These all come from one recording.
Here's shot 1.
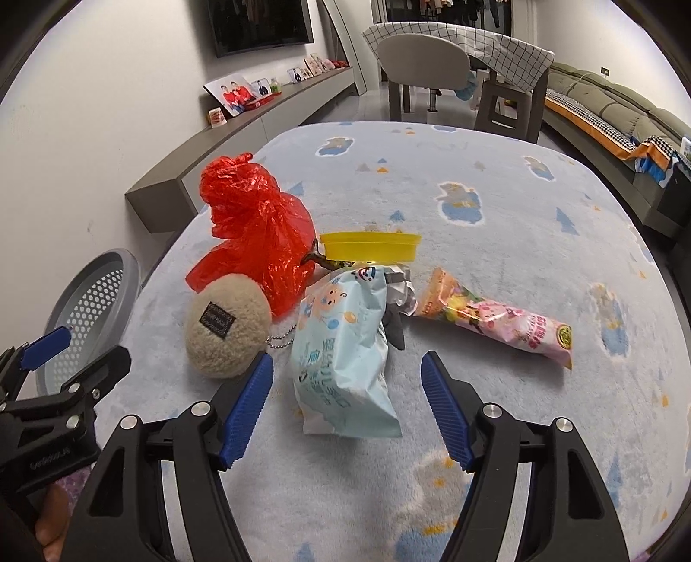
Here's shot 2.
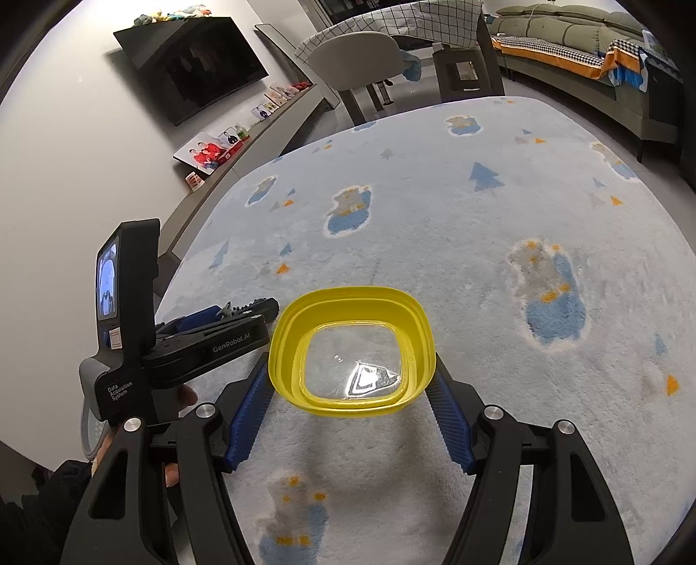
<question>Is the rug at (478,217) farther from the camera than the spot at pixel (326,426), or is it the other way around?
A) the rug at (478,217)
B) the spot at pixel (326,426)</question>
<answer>A</answer>
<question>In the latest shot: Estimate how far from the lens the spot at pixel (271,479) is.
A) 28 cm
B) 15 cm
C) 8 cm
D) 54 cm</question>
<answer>B</answer>
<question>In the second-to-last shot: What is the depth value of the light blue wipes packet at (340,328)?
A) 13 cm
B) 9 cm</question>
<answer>A</answer>
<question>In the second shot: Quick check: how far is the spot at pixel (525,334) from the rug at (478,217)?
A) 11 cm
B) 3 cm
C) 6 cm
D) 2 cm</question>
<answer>A</answer>
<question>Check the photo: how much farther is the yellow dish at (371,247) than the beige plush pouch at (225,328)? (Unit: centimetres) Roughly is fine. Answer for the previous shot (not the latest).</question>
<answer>3 cm</answer>
